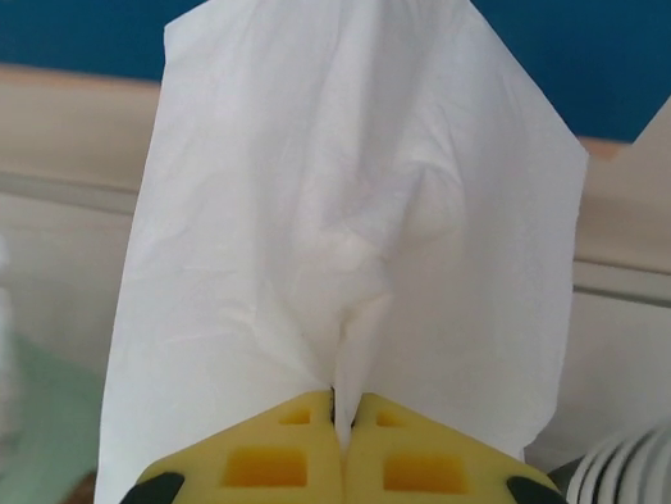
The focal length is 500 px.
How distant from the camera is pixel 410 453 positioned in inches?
2.78

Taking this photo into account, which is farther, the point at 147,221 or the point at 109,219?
the point at 109,219

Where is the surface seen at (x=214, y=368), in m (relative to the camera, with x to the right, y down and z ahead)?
(-0.028, 0.027, 0.118)

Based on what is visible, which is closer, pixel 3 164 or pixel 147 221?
pixel 147 221

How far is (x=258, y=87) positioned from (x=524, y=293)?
94mm

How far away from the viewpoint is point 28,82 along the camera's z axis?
335mm

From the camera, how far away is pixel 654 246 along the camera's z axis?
0.364 meters

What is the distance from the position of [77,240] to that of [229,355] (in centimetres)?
35.1

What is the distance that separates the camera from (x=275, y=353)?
0.109m

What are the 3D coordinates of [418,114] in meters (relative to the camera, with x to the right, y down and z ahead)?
(0.020, -0.033, 0.122)

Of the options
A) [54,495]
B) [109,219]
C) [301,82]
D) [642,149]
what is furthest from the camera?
[109,219]

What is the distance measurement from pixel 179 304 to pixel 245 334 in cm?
2.4

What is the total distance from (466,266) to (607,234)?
0.285 metres

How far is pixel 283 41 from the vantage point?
13.4 cm

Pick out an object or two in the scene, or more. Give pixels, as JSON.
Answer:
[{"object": "white paper napkin", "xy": [351, 186]}]

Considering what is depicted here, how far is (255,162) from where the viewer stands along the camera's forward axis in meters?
0.128

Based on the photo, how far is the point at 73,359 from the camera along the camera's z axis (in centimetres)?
36.8

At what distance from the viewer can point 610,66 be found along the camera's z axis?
0.769 ft
